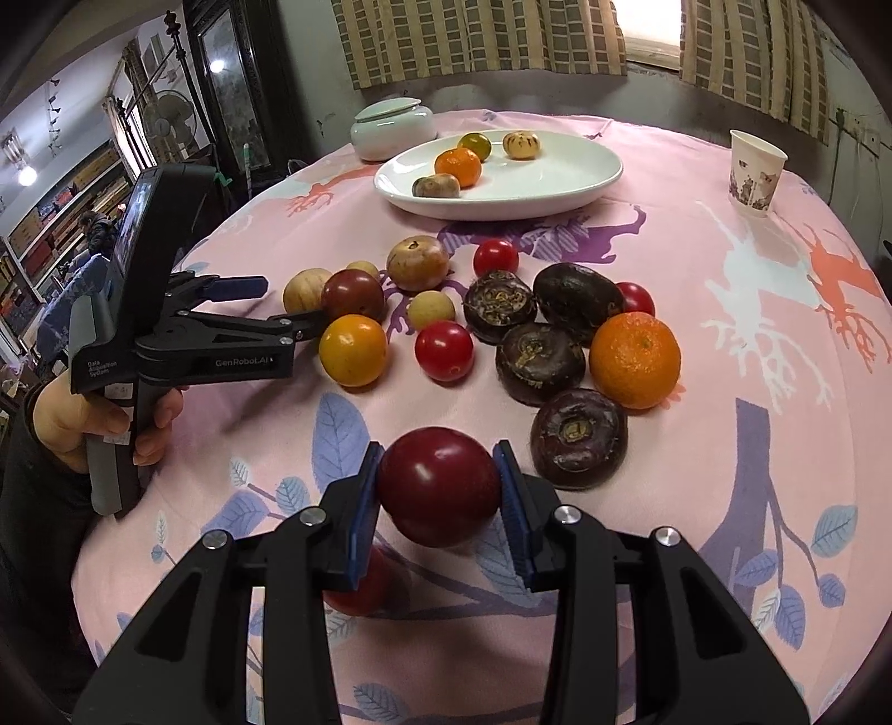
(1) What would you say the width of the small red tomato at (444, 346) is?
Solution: Approx. 2.8 cm.
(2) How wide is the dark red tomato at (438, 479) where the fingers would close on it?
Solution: Approx. 3.7 cm.
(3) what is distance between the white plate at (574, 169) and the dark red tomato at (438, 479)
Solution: Approx. 36.1 cm.
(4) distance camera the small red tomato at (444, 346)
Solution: Approx. 16.4 cm.
